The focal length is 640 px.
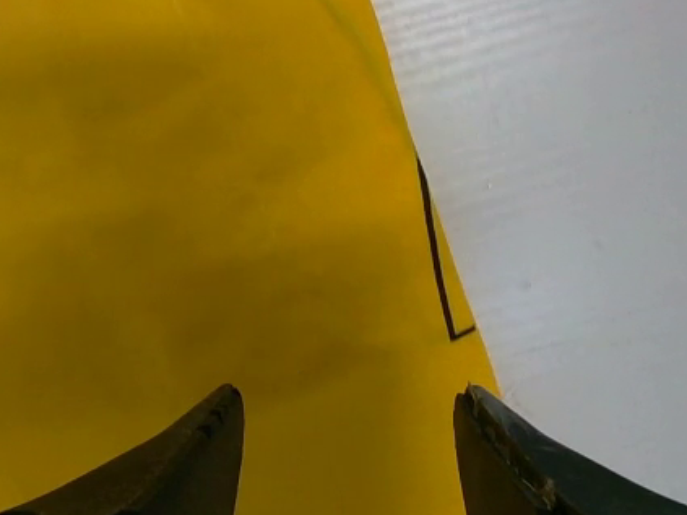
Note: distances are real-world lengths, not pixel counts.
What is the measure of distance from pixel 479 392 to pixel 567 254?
59 mm

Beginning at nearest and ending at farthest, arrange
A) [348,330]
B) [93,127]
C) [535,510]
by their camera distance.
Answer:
[535,510] < [93,127] < [348,330]

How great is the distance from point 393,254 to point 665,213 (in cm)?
7.7

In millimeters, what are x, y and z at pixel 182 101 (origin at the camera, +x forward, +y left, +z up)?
(148, 36, 35)

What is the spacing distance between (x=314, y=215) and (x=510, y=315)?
63mm

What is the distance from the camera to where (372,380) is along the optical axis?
176 mm

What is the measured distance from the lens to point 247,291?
0.536 ft

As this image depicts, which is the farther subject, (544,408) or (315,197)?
(544,408)

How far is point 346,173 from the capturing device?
0.522 feet

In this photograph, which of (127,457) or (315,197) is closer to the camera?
(127,457)

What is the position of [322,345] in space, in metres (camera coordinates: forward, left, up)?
(0.171, 0.006, -0.024)

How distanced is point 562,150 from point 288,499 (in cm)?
12.3

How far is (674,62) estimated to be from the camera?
6.49 inches

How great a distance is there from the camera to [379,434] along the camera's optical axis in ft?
0.59

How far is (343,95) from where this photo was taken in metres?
0.15

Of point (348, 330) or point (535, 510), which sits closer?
point (535, 510)

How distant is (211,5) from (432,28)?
0.05 metres

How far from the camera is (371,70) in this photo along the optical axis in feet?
0.51

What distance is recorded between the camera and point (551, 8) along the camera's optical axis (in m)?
0.16

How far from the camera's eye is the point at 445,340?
0.580 feet

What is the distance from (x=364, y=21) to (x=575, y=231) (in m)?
0.08

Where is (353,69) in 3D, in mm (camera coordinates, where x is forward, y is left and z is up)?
(153, -2, 44)

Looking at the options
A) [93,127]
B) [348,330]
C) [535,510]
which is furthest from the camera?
[348,330]
